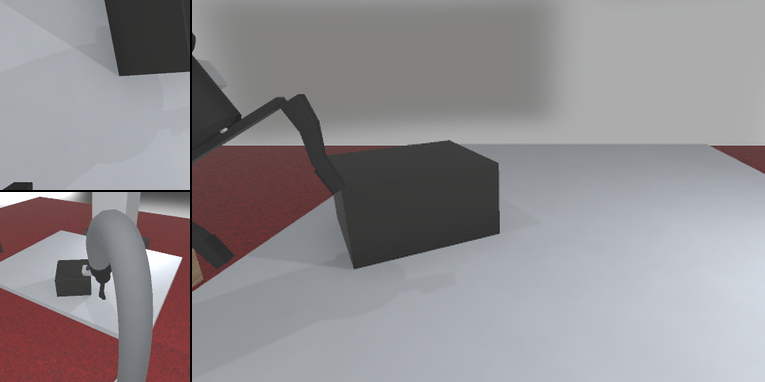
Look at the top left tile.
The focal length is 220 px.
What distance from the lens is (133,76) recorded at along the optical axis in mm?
203

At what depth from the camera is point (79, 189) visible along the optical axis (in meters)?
0.189

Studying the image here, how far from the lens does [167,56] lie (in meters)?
0.130

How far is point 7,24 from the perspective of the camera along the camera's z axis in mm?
165

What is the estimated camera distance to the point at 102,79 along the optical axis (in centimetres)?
19.2

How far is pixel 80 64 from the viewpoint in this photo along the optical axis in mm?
185
